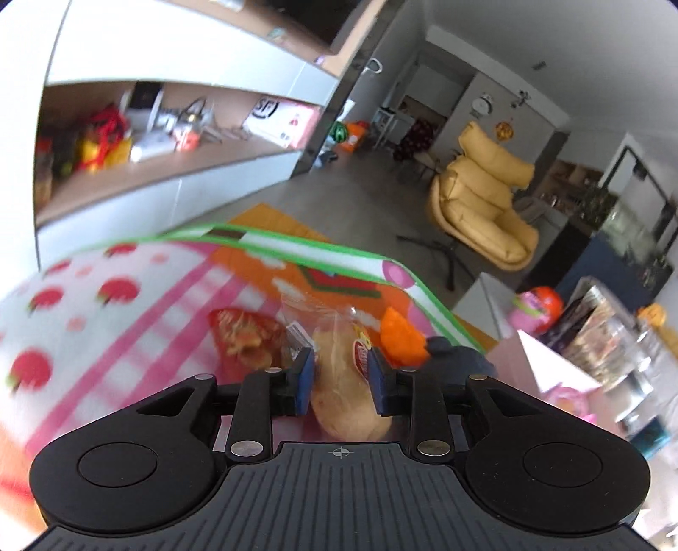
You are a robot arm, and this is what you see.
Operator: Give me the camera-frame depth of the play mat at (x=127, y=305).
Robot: 0.168m
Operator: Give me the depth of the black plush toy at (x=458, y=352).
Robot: 0.198m
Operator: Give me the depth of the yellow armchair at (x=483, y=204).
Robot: 1.966m
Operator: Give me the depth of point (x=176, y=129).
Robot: 0.992m
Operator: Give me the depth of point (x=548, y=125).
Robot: 4.121m
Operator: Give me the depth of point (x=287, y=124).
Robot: 1.639m
